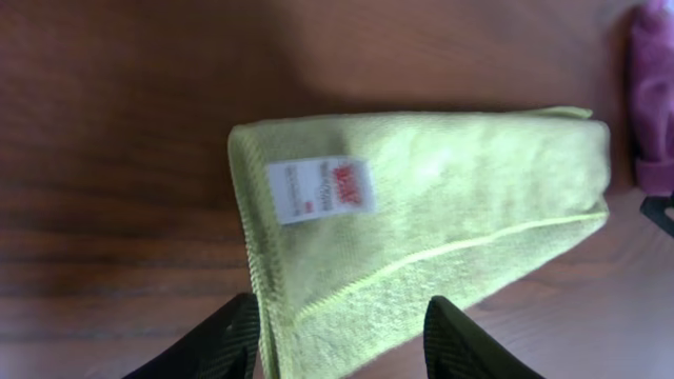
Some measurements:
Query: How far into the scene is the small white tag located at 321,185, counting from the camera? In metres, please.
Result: The small white tag located at 321,185 sits about 0.13 m away.
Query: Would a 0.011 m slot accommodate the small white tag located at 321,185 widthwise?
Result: No
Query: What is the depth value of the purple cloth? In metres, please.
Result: Close to 0.38 m.
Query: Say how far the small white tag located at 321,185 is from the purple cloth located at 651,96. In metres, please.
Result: About 0.45 m.
